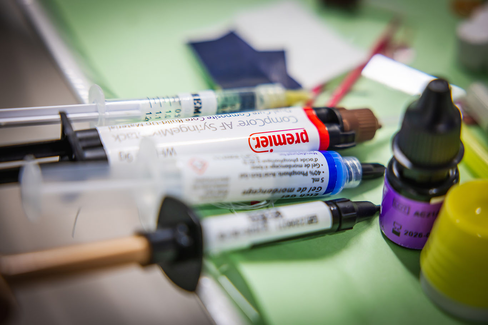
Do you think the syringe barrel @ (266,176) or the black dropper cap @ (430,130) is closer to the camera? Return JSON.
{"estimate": "black dropper cap"}

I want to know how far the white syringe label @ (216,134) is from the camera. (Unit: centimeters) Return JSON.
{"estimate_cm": 19.7}

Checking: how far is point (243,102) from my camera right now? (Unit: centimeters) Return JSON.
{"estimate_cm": 24.3}

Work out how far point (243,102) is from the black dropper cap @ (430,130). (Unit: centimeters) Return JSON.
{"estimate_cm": 10.0}

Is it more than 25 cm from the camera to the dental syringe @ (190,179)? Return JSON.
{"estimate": false}

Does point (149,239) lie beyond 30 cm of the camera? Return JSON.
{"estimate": false}

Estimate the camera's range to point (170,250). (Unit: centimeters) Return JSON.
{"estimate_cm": 16.2}

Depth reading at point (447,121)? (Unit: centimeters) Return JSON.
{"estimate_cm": 16.0}

